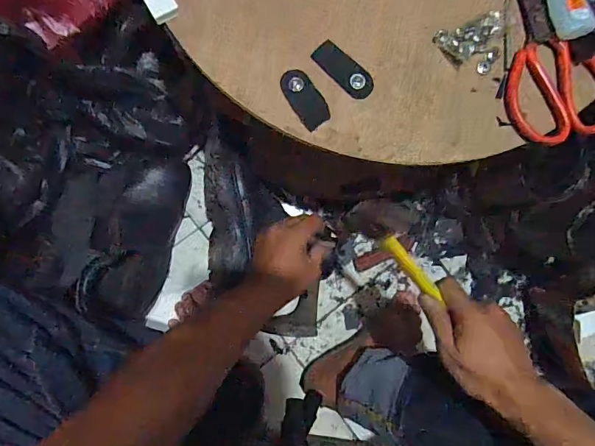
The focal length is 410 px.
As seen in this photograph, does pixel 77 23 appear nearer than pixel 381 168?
Yes

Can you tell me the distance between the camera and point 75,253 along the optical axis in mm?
596

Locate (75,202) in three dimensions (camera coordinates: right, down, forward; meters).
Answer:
(-0.324, -0.030, 0.602)

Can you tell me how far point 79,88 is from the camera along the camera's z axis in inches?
22.81

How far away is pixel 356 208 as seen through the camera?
0.700 m

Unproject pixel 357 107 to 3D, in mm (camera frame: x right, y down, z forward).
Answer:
(55, -107, 381)

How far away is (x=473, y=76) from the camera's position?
390 mm

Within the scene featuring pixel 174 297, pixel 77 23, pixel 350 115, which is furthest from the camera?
pixel 174 297

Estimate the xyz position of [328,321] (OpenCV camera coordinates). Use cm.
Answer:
(5.3, 16.5, 69.5)

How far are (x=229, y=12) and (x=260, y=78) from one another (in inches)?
2.61

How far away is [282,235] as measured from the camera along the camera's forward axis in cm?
49.3

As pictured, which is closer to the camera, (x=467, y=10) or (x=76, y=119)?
(x=467, y=10)

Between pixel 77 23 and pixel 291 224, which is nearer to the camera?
pixel 291 224

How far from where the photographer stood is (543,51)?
0.390 metres

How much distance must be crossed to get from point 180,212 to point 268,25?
37.7 centimetres

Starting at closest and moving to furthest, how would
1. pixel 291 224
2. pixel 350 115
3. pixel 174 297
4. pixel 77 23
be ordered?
1. pixel 350 115
2. pixel 291 224
3. pixel 77 23
4. pixel 174 297

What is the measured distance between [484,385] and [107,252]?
515 mm

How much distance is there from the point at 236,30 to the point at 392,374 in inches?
17.50

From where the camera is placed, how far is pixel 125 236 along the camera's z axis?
0.623 meters

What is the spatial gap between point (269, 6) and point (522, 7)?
240 millimetres

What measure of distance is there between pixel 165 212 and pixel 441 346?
1.485 feet

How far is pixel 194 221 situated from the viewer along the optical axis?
68.9cm

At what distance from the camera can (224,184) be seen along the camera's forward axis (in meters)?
0.530
